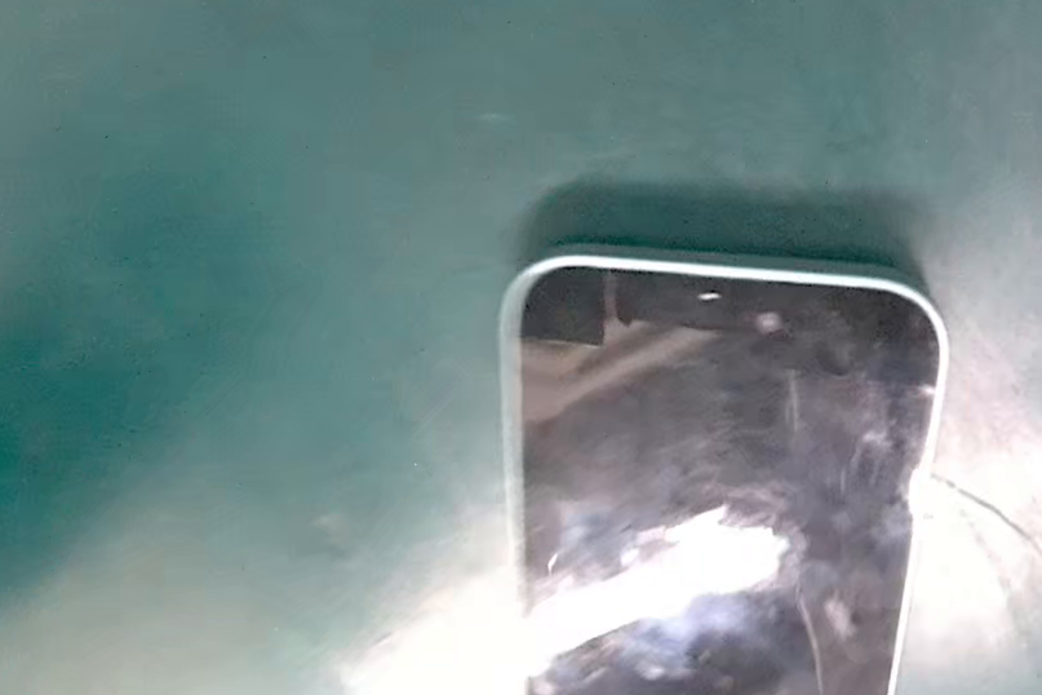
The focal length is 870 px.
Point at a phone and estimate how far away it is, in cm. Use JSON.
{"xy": [719, 395], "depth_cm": 15.2}
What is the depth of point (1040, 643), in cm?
16.4
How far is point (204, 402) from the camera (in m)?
0.18
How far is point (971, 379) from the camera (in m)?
0.15
